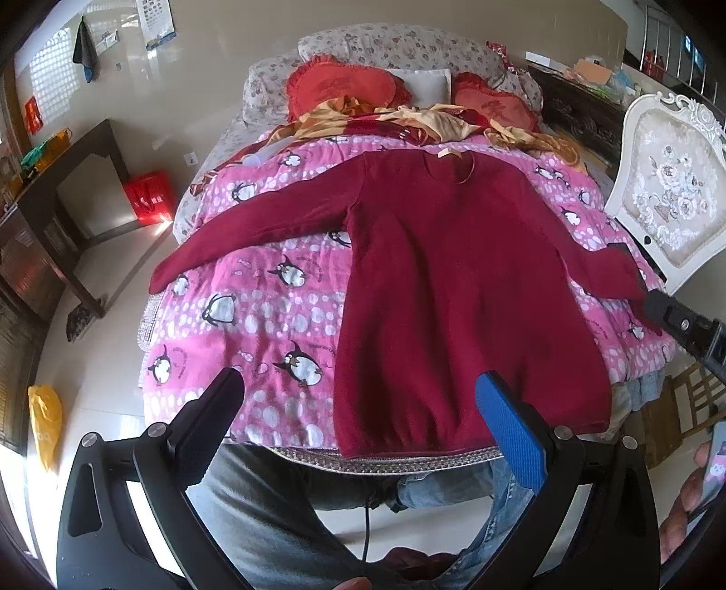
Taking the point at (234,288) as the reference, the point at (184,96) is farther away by 59.7 cm.
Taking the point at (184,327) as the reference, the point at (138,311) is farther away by 70.2 cm.
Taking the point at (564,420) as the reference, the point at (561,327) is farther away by 7.3 cm.
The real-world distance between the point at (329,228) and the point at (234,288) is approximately 17.0 cm.
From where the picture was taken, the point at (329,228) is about 41.9 cm away.
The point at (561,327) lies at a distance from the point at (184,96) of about 170.7 cm.
